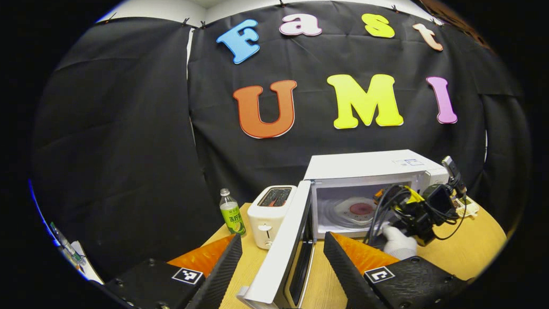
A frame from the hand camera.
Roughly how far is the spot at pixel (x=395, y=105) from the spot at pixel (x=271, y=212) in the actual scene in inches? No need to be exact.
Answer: About 30 in, straight-line.
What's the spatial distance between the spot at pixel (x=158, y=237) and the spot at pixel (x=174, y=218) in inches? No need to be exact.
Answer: 6 in
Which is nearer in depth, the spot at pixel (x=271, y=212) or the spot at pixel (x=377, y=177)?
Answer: That would be the spot at pixel (x=377, y=177).
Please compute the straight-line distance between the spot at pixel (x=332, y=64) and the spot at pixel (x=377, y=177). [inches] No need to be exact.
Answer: approx 25 in
